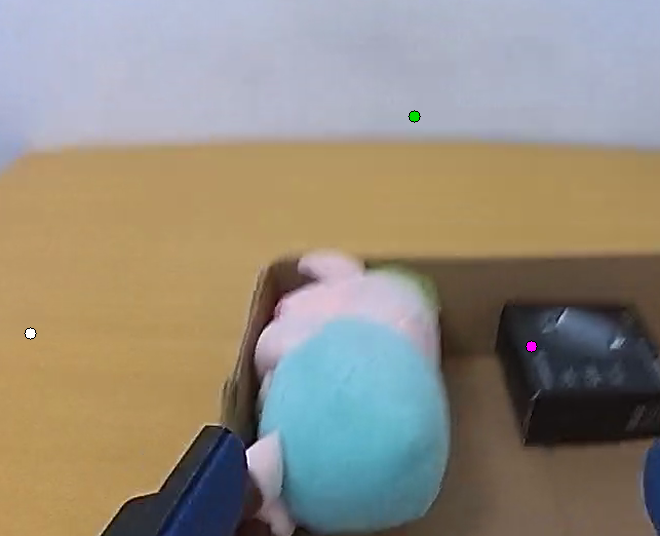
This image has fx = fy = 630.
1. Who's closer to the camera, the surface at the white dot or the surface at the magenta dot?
the surface at the magenta dot
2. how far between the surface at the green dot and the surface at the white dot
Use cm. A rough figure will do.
60cm
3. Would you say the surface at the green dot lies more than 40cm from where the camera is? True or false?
true
